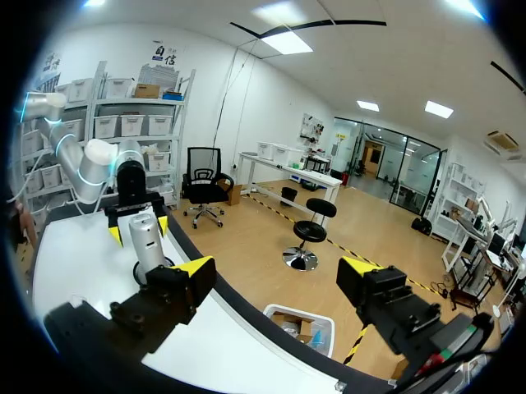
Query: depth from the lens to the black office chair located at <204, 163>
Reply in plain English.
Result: Seen from the camera, the black office chair located at <204, 163> lies at a depth of 1970 millimeters.
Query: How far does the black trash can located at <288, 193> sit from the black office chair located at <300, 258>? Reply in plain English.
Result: Going straight from the black office chair located at <300, 258> to the black trash can located at <288, 193> covers 1333 millimeters.
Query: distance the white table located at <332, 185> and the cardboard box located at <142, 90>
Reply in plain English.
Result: Measured point to point, the white table located at <332, 185> and the cardboard box located at <142, 90> are 2464 millimeters apart.
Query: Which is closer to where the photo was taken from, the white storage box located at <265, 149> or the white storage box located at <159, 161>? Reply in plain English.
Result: Looking at the white storage box located at <265, 149> and the white storage box located at <159, 161>, what sits nearer the lens is the white storage box located at <159, 161>.
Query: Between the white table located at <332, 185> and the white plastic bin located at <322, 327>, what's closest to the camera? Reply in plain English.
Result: Looking at the white table located at <332, 185> and the white plastic bin located at <322, 327>, the camera sits closer to the white plastic bin.
